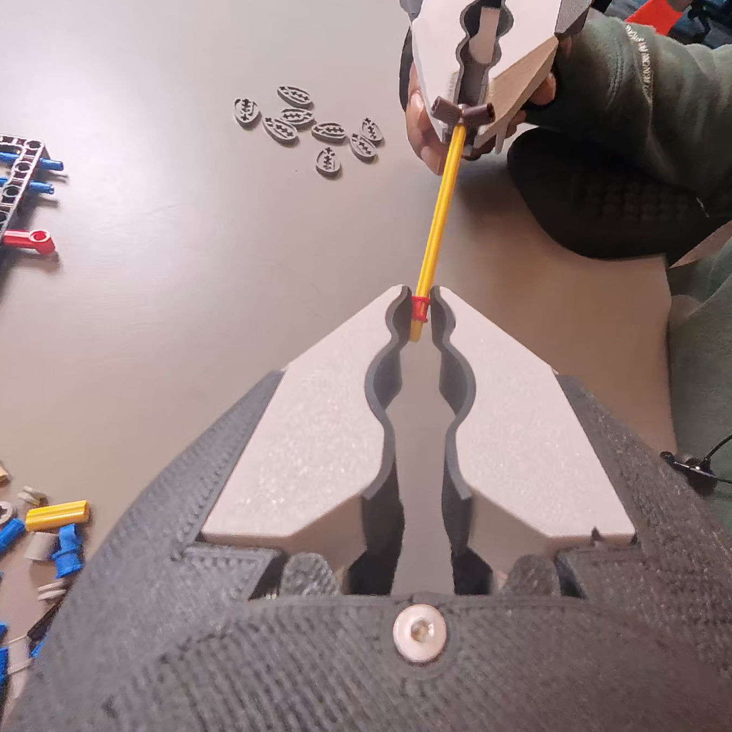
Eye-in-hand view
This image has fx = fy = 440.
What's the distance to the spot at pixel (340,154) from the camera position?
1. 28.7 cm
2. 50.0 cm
1.

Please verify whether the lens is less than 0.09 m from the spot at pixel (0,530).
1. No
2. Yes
1.

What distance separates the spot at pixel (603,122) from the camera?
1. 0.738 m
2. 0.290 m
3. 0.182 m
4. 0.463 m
2.

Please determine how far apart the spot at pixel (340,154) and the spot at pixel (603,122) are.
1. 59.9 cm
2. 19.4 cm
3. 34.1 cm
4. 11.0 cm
2.

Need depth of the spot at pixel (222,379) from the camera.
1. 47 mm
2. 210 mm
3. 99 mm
2.

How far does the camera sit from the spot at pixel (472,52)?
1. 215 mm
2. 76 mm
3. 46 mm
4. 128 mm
1.

